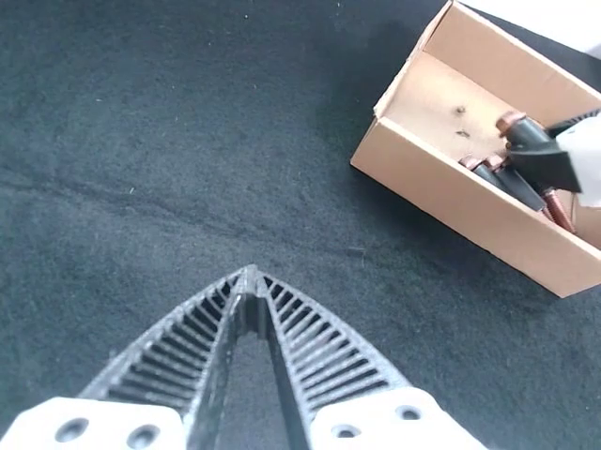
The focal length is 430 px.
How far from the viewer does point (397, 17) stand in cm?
34.1

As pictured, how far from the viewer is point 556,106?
30.1cm

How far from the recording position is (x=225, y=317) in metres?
0.107

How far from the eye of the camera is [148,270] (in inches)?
7.06

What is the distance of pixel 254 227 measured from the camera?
20.5 cm

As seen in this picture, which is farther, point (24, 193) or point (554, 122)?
point (554, 122)

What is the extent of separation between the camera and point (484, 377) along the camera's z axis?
203 mm

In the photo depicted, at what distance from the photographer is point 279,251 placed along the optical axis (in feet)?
0.663

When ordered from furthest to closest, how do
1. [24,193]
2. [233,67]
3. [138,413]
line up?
1. [233,67]
2. [24,193]
3. [138,413]

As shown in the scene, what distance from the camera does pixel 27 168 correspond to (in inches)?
7.35

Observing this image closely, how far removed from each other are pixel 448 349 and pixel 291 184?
0.112m

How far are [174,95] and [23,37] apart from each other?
0.259 ft

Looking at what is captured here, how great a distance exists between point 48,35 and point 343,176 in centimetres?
17.2

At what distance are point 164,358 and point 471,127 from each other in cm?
26.2

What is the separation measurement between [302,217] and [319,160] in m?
0.041

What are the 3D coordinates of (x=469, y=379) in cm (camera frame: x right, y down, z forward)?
(8.3, 7.5, 20.0)

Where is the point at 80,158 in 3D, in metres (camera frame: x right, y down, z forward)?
(-0.097, -0.028, 0.196)

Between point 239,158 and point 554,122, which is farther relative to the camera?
point 554,122

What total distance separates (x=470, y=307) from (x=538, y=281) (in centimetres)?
5.1

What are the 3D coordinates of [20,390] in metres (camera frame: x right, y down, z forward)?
(-0.093, 0.059, 0.146)

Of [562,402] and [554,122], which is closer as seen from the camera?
[562,402]

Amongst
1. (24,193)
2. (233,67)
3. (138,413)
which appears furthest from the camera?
(233,67)

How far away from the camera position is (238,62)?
0.259 m
